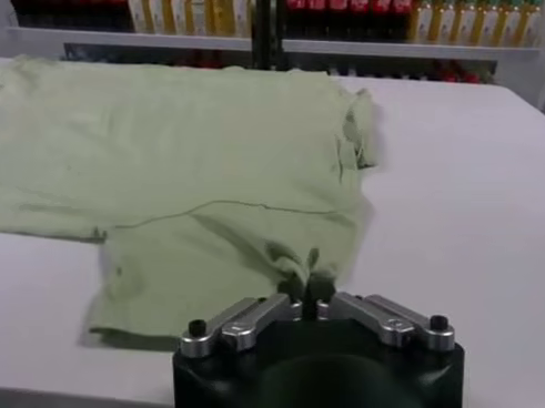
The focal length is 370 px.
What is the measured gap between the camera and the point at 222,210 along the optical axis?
0.948ft

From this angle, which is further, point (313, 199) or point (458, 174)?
point (458, 174)

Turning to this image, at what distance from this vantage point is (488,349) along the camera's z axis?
19.9cm

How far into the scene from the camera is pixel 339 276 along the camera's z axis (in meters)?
0.248

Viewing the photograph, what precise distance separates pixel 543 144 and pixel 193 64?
4.206 ft

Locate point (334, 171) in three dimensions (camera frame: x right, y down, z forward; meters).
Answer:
(0.061, -0.032, 0.354)

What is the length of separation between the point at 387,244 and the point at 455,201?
0.098 metres

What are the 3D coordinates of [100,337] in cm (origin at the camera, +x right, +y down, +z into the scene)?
(-9.6, 7.5, 21.0)

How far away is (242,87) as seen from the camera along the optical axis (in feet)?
1.869

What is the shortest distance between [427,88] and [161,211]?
0.488 metres

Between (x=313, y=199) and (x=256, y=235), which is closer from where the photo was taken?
(x=256, y=235)

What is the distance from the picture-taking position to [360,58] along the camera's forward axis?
1.478m

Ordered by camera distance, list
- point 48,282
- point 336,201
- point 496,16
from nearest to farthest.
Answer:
point 48,282 < point 336,201 < point 496,16

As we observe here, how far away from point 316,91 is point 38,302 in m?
0.440

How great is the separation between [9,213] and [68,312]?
0.132 meters

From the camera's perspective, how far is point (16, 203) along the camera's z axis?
12.44 inches

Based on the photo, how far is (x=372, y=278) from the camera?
245mm

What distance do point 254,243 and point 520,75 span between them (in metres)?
1.642

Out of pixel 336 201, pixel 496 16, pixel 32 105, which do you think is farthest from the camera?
pixel 496 16

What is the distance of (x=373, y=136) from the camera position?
428mm

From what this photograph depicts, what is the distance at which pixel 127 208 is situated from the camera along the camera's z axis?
0.311 m

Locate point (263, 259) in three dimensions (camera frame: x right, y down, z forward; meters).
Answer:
(-0.006, 0.038, 0.252)
